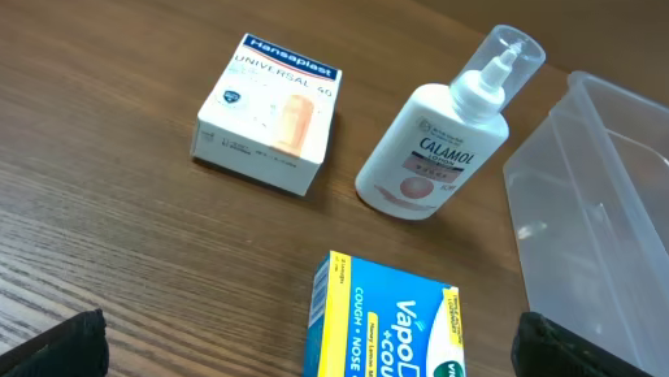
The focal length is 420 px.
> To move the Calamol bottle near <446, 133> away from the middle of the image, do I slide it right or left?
Right
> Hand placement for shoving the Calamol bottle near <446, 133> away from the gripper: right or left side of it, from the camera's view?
Left
